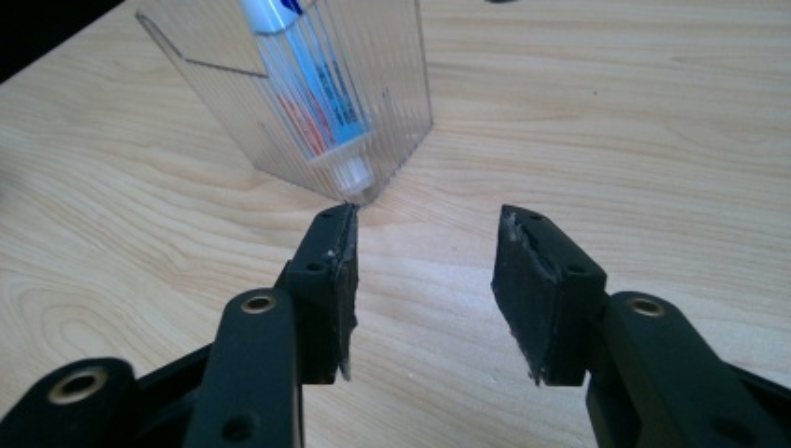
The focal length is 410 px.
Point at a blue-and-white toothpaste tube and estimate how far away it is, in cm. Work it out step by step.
Position in the image: (318, 96)
Opposite edges: (280, 105), (343, 77)
Size in pixels = √((343 - 280)² + (105 - 77)²) = 69 px
Physical size ≈ 3.1 cm
Depth = focal length · physical size / size in pixels = 410 · 3.1 / 69 = 18.4 cm
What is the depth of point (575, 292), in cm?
7.2
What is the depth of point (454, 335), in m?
0.171
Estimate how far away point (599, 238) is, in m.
0.181
